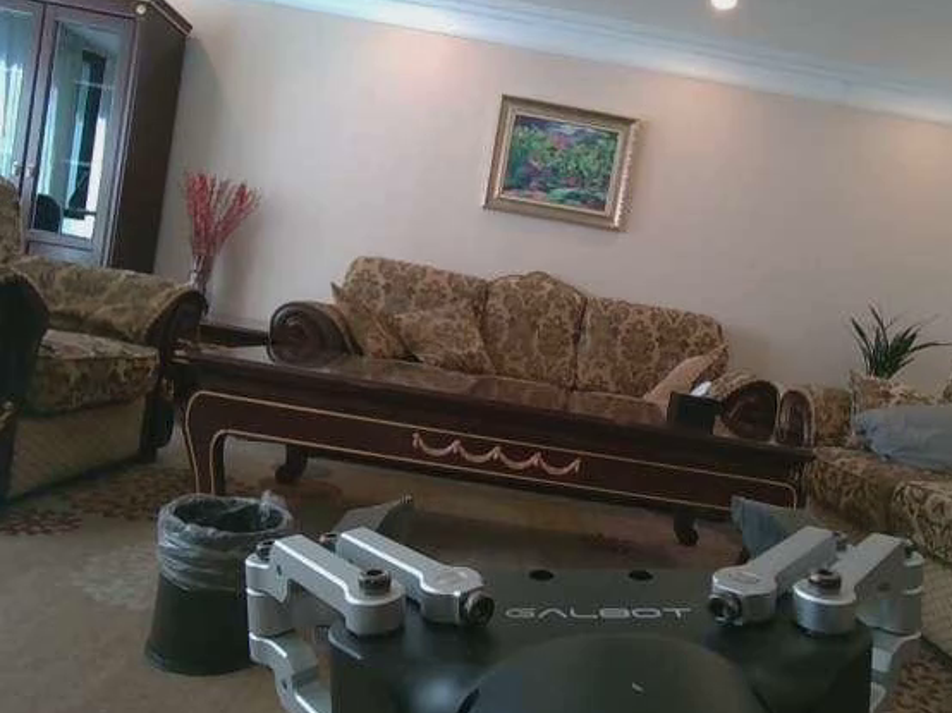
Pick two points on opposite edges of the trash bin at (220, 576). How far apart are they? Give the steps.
Physical size ≈ 34.0 cm
Endpoints: (212, 674), (227, 496)
Apparent size = sqrt((227 - 212)^2 + (674 - 496)^2) = 179 px
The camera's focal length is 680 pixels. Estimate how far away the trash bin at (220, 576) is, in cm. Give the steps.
Distance from the camera = focal length * physical size / apparent size = 680 * 34.0 / 179 = 129.2 cm
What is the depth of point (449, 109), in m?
3.813
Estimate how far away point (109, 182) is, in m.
3.368
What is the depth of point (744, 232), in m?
3.894
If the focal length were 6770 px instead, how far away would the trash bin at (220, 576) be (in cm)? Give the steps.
Distance from the camera = focal length * physical size / apparent size = 6770 * 34.0 / 179 = 1285.9 cm
